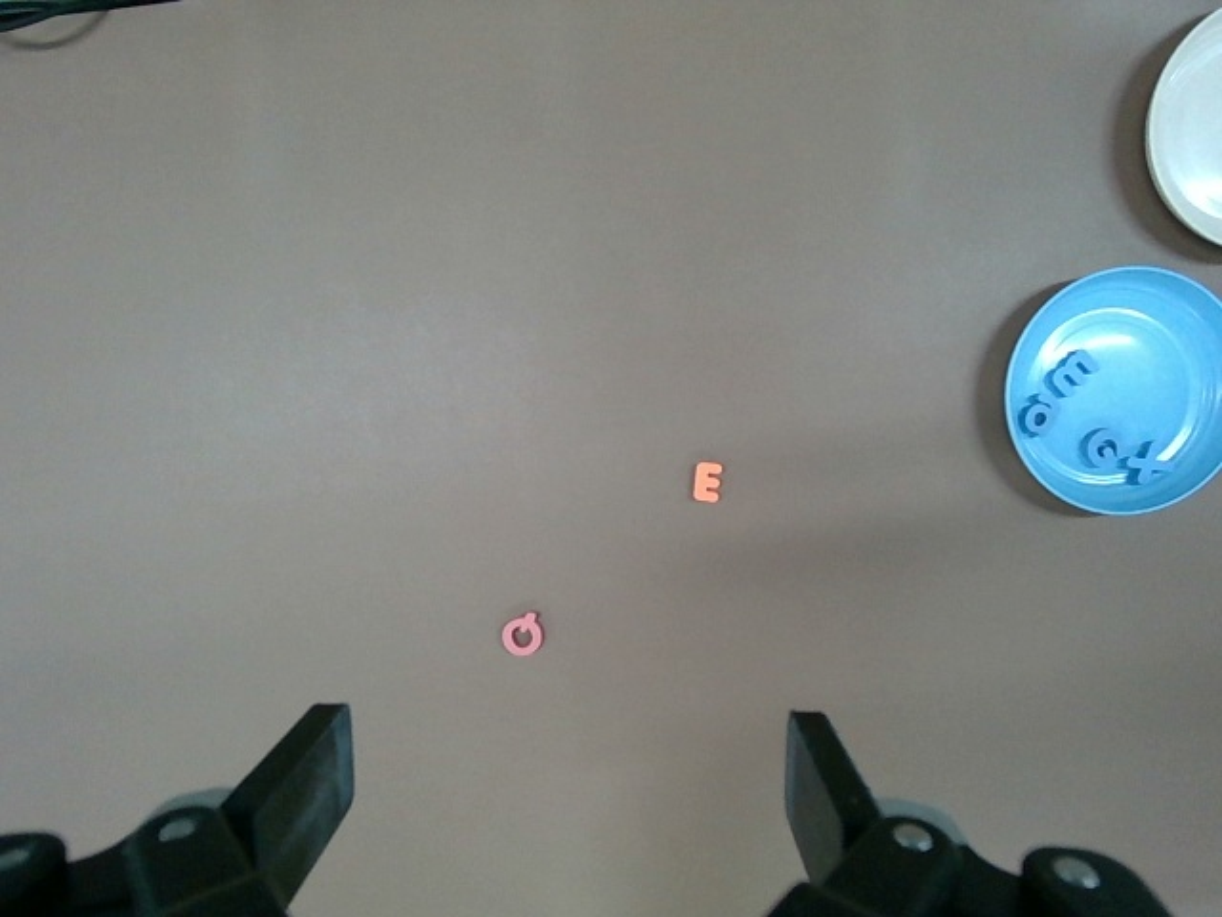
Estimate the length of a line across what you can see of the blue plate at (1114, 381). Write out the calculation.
Real span ≈ 19.4 cm
Edges: (1113, 270), (1113, 512)
Span in pixels = 512 − 270 = 242 px
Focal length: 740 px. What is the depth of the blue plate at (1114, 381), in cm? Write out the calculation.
Distance from the camera = focal length × real span ÷ span in pixels = 740 × 19.4 ÷ 242 = 59.3 cm
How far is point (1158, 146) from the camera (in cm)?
58.1
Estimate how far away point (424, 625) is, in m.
0.628
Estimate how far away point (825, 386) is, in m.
0.611
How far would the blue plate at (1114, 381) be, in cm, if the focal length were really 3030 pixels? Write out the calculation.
Distance from the camera = focal length × real span ÷ span in pixels = 3030 × 19.4 ÷ 242 = 242.9 cm
